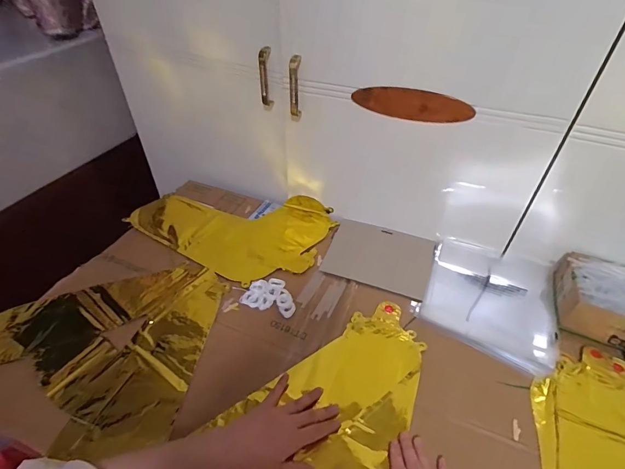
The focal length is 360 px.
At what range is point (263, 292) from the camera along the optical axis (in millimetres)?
637

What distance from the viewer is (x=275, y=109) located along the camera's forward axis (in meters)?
0.708

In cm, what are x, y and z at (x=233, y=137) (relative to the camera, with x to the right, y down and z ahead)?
(-23.6, -29.2, 109.1)

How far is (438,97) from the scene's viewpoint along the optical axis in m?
0.574

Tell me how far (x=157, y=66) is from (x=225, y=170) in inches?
12.79

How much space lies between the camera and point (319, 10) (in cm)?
58.9

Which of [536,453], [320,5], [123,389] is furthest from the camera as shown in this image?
[320,5]

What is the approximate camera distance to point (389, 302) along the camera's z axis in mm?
638

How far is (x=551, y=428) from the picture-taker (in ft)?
1.610

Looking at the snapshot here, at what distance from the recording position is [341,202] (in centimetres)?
79.9

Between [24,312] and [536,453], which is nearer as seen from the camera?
[536,453]

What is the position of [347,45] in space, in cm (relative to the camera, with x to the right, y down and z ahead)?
(6.0, -32.3, 62.3)

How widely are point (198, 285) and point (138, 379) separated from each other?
17.8 centimetres

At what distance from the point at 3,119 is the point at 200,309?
696 millimetres

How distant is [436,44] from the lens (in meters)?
0.612

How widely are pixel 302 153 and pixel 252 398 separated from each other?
46.7 centimetres

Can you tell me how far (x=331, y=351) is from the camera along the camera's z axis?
0.570 metres

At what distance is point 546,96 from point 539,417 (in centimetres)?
50.0

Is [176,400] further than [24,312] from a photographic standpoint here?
No

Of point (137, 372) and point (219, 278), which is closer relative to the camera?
point (137, 372)

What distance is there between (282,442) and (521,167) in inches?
24.13

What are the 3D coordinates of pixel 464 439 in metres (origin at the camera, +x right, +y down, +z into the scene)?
(0.202, 0.272, 0.482)

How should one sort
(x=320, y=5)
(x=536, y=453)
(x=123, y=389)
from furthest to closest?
(x=320, y=5) > (x=123, y=389) > (x=536, y=453)
